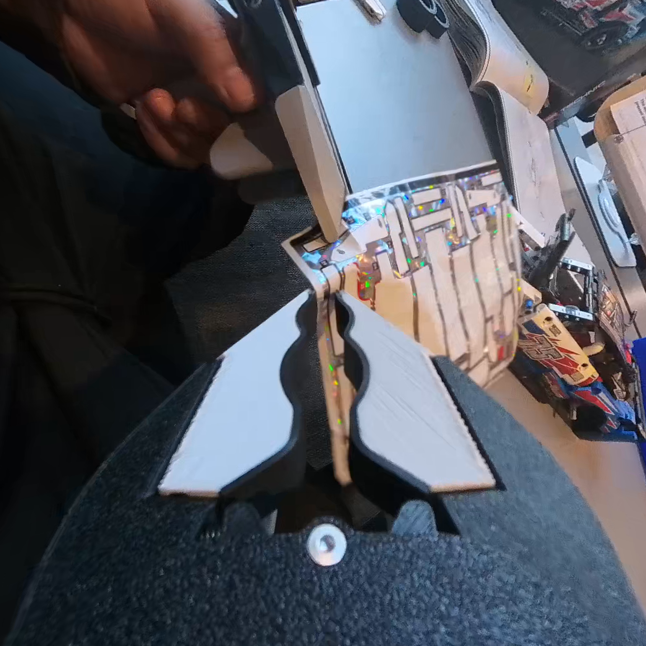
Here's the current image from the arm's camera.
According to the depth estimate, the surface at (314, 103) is 15.1cm from the camera.
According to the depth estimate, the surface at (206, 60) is 15.2cm from the camera.
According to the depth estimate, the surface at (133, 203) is 28.0cm from the camera.
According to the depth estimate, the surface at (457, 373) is 9.0cm from the camera.
